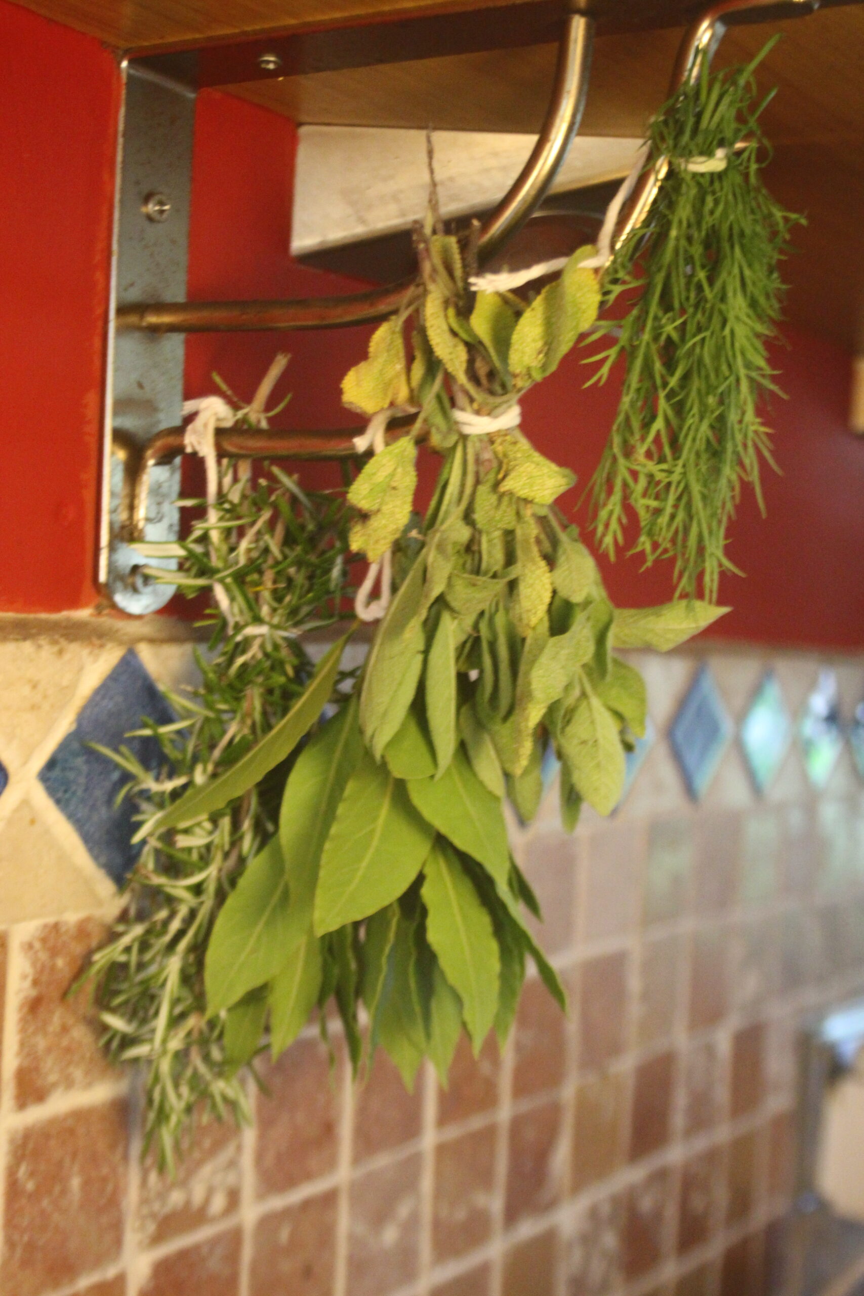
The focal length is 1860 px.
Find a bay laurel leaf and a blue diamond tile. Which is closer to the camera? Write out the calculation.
Bay laurel leaf: pixel (462, 937), depth: about 70.5 cm
Blue diamond tile: pixel (98, 774), depth: about 78.9 cm
Comparison: 70.5 < 78.9
Closer: bay laurel leaf
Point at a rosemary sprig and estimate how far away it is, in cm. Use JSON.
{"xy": [195, 746], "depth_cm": 78.2}
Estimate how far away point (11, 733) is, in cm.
75.4
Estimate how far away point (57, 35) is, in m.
0.739
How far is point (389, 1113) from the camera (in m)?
0.983
